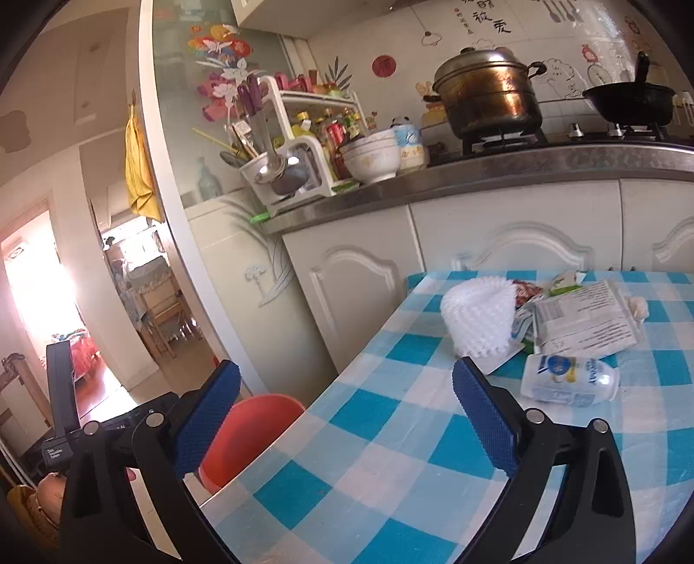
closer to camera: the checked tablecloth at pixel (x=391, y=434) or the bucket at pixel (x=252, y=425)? the checked tablecloth
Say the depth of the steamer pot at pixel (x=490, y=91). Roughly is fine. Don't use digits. sixteen inches
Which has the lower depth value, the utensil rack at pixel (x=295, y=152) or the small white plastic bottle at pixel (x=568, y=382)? the small white plastic bottle
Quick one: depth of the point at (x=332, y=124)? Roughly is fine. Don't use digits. twenty-five inches
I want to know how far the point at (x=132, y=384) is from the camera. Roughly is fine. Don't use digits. seventy inches
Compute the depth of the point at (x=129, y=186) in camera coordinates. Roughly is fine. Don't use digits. twenty-two inches
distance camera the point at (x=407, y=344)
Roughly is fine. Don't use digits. thirteen inches
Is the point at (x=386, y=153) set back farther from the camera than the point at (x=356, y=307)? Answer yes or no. no
